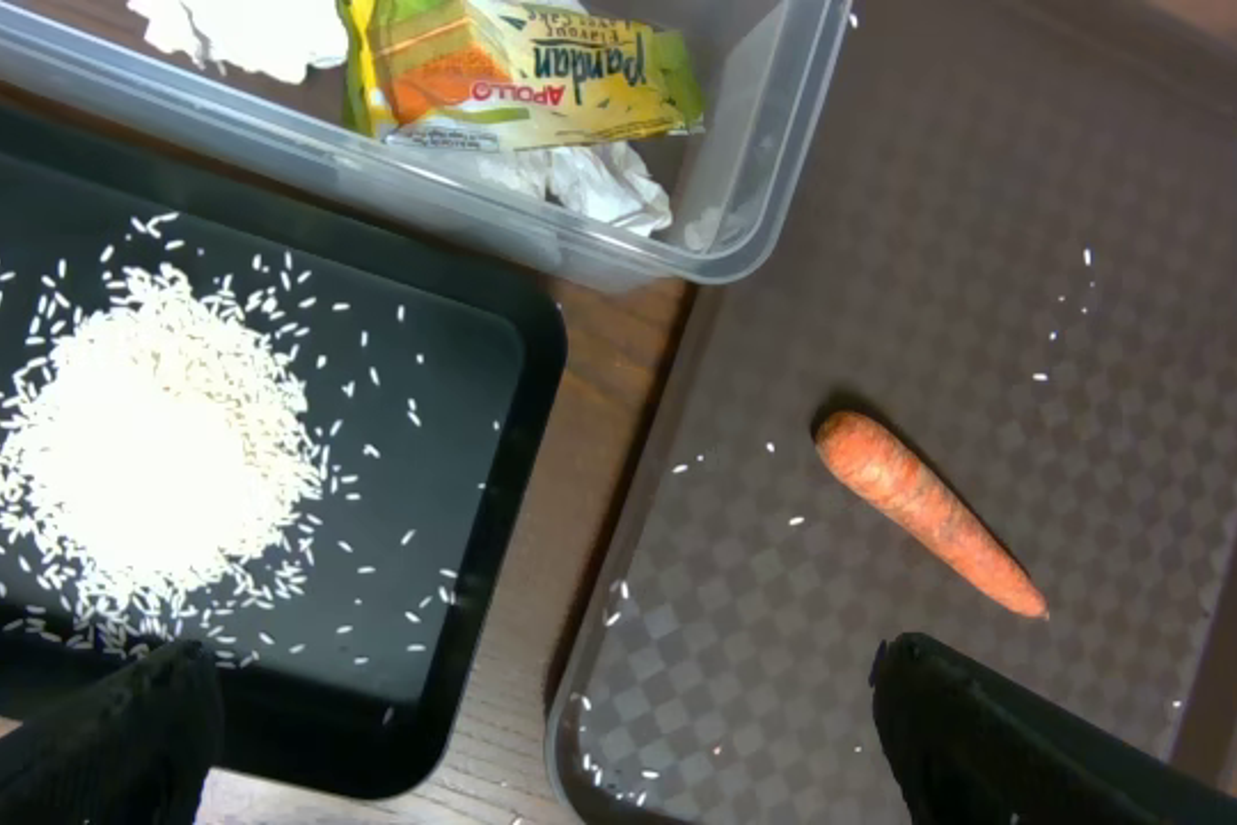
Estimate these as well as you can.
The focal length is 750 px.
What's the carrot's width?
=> approx. 2.4 cm
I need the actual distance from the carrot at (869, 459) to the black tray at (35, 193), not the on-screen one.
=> approx. 33.5 cm
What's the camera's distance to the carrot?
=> approx. 30.1 cm
